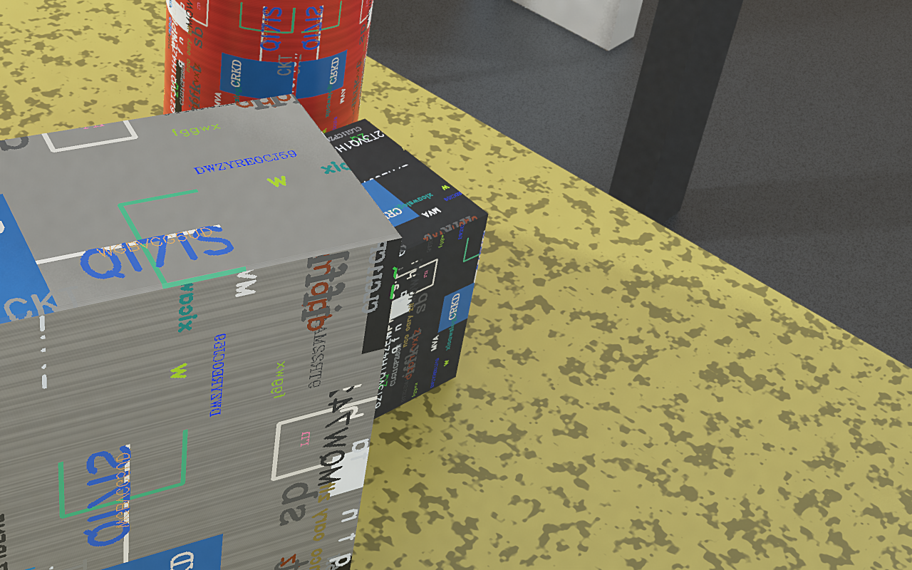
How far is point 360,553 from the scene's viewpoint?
0.49 metres

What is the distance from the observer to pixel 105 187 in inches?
13.22

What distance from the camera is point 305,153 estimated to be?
14.05 inches

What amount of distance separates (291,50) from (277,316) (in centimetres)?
22.0

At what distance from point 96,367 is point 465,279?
0.23 m

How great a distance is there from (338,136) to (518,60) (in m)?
2.06

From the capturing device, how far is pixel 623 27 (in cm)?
263.2

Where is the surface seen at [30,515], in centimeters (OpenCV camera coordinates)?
(-9.5, 5.2, 33.7)

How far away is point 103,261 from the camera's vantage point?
31.6cm

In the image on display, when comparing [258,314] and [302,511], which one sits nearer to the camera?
[258,314]

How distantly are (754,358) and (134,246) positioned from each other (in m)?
0.34

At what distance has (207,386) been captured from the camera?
0.34m

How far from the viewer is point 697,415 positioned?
56.9cm

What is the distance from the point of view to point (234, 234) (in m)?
0.33

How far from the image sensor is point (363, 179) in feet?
1.71

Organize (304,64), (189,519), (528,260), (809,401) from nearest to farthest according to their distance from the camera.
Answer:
1. (189,519)
2. (304,64)
3. (809,401)
4. (528,260)

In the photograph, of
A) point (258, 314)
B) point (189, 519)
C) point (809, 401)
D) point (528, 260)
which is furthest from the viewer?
point (528, 260)

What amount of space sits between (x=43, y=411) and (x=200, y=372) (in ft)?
0.12

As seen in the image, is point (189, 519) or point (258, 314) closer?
point (258, 314)

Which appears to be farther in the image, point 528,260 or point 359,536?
point 528,260

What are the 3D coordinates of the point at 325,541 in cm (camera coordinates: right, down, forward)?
(-3.5, 6.8, 39.7)

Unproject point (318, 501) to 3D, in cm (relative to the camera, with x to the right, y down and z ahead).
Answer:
(-3.5, 5.6, 38.5)

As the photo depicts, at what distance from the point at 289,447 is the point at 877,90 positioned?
2464 mm
